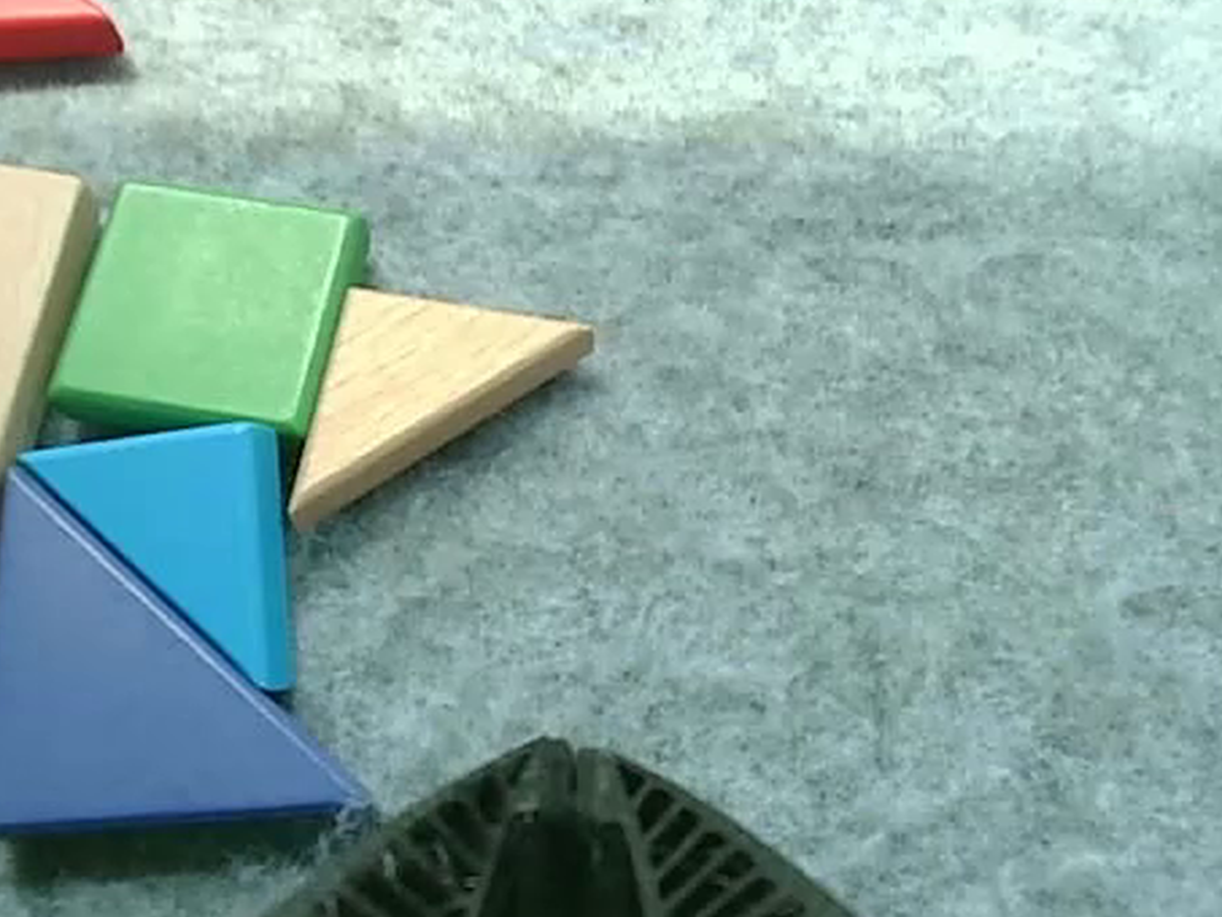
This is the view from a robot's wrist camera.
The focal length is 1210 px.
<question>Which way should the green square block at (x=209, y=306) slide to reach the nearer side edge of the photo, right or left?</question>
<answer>left</answer>
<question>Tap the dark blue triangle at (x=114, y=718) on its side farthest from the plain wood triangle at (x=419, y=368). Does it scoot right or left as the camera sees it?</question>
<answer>right</answer>
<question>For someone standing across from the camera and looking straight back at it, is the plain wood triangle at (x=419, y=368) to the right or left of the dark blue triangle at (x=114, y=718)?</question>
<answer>left</answer>
